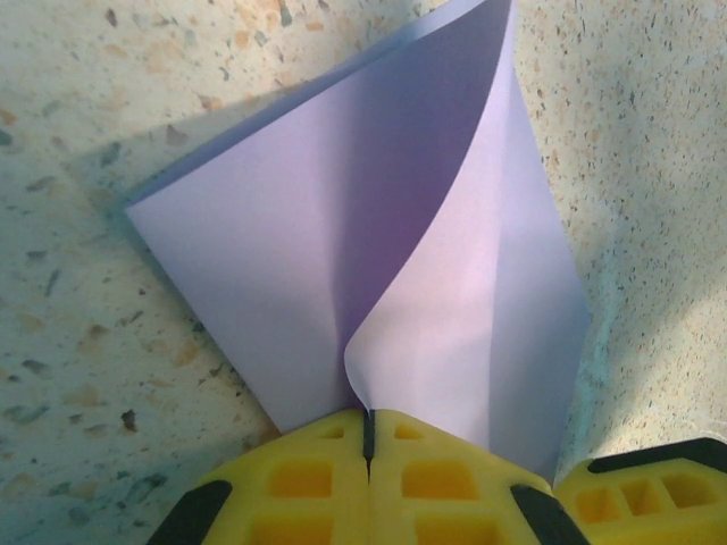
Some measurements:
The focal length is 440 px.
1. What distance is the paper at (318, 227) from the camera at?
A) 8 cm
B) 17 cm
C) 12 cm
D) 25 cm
A) 8 cm
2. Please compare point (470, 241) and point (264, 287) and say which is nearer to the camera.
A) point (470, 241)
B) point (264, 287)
B) point (264, 287)
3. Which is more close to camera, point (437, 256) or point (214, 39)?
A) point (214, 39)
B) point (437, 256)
A) point (214, 39)
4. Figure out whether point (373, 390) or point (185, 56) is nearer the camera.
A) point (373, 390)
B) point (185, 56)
B) point (185, 56)
